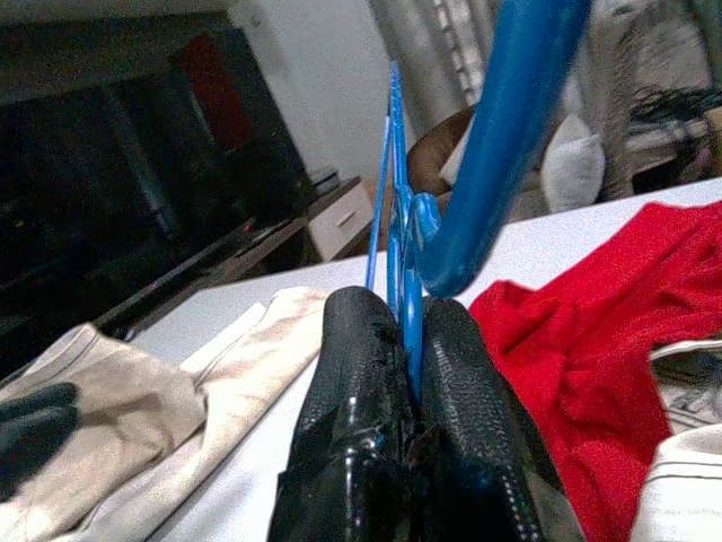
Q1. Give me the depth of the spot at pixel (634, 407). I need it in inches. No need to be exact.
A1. 10

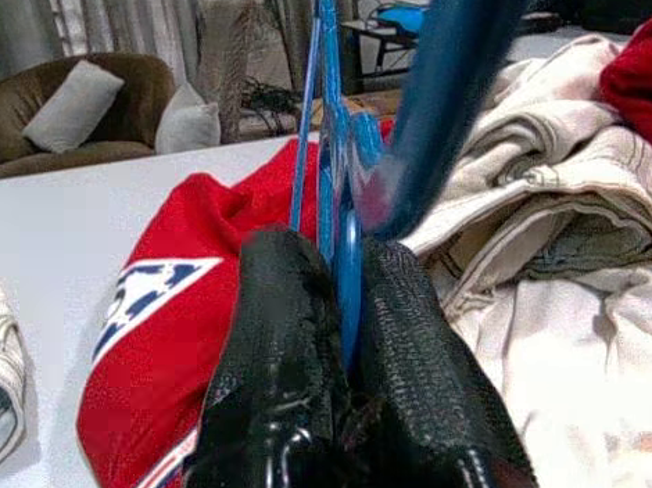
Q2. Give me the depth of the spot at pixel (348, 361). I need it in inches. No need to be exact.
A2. 3

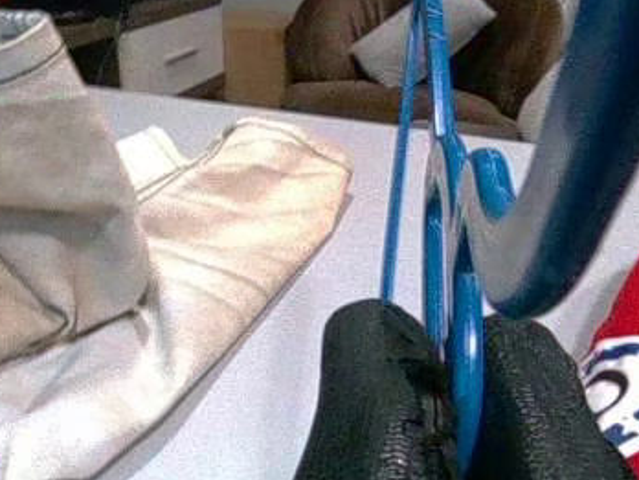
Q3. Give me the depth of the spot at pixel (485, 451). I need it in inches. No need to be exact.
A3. 3

